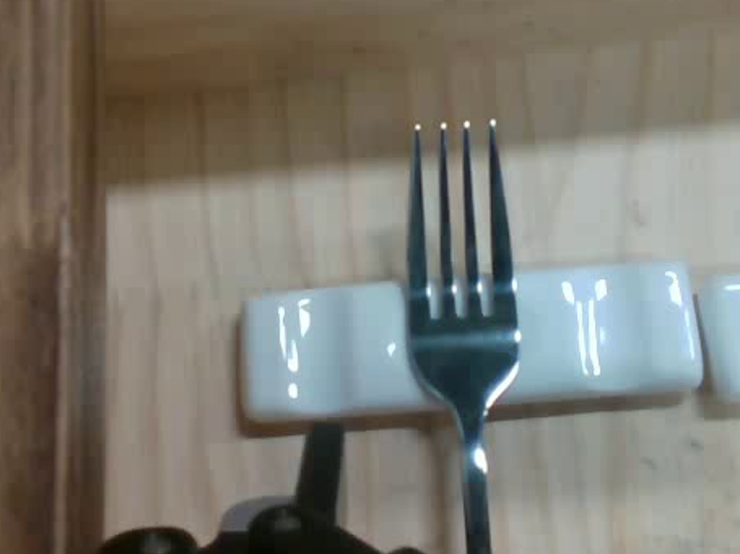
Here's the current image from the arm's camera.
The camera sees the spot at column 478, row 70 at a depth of 11.3 inches.
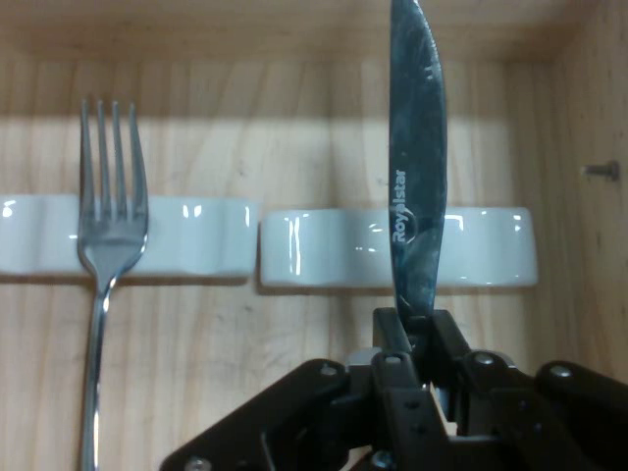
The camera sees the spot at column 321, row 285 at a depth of 9.7 inches.
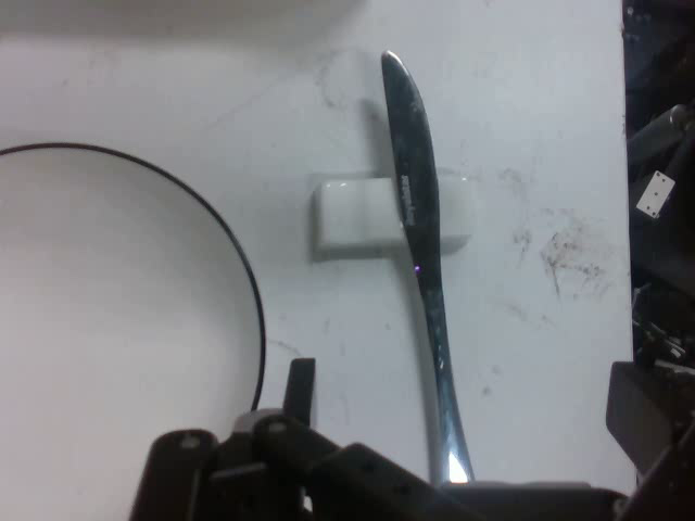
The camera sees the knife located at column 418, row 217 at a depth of 11.6 inches.
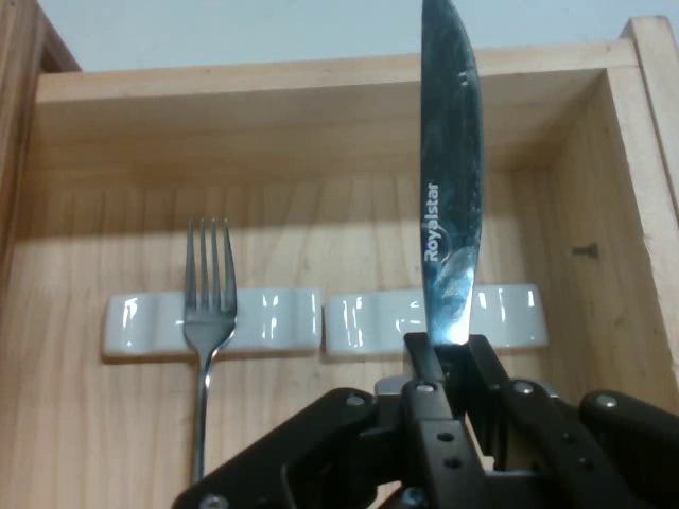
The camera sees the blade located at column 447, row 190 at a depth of 6.9 inches.
